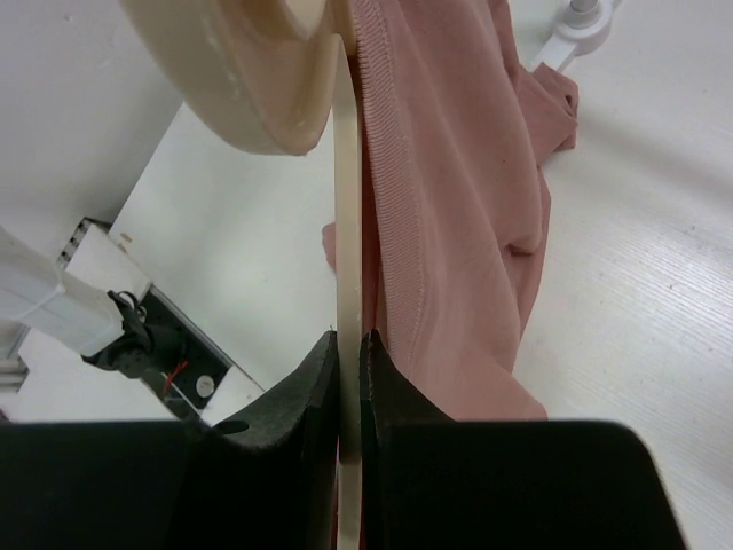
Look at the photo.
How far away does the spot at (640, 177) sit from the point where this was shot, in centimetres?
~44.7 centimetres

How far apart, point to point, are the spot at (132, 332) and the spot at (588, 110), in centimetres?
~56.9 centimetres

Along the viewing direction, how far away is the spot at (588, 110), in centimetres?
~47.8 centimetres

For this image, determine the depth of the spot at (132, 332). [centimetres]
~52.9 centimetres

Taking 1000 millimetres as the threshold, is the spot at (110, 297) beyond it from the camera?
No

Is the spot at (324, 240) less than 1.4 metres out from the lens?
Yes

